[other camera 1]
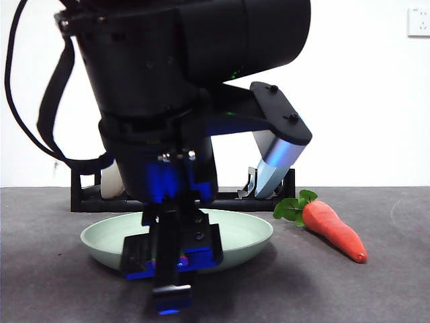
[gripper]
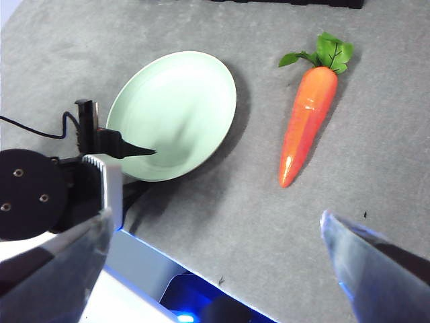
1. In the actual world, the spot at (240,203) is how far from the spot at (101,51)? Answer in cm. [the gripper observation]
40.3
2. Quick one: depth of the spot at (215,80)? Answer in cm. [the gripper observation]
43.1
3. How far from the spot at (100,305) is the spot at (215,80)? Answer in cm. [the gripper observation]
32.6
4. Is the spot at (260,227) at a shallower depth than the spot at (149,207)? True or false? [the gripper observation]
True.
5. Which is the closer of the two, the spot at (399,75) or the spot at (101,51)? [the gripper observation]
spot at (399,75)
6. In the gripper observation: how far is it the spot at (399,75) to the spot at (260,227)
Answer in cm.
22.9
